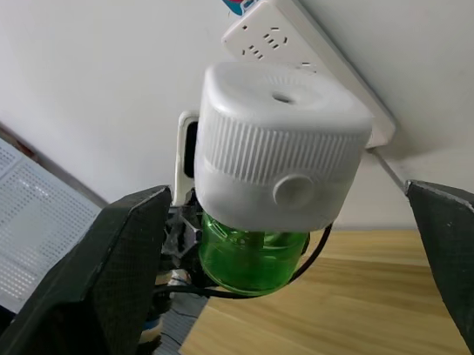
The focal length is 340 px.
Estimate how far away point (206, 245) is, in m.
0.111
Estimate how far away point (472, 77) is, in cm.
29.4
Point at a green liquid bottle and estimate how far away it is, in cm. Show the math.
Position in the image: (236, 270)
Endpoints: (199, 249), (295, 267)
Span in pixels = sqrt((295 - 199)**2 + (267 - 249)**2) = 98 px
Actual span ~ 3.2 cm
Depth = focal length * actual span / span in pixels = 340 * 3.2 / 98 = 11.1 cm
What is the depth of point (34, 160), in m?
1.150
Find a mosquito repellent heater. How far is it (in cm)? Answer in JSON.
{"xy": [282, 137], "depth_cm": 7.4}
